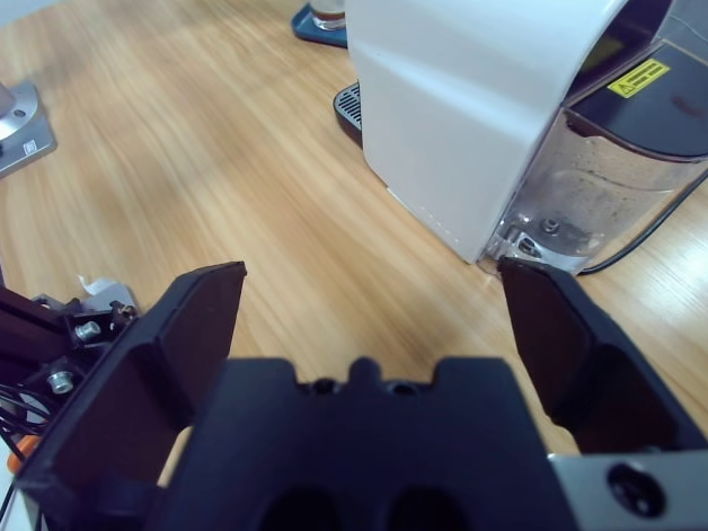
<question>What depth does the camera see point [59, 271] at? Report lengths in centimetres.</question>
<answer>33.7 centimetres</answer>
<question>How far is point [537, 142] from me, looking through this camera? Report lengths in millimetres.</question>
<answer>189 millimetres</answer>
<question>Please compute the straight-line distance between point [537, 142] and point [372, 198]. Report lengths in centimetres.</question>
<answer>19.1 centimetres</answer>
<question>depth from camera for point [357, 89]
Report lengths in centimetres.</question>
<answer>41.0 centimetres</answer>
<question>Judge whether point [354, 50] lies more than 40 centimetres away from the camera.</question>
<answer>no</answer>
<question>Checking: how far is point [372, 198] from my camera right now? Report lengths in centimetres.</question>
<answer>36.0 centimetres</answer>
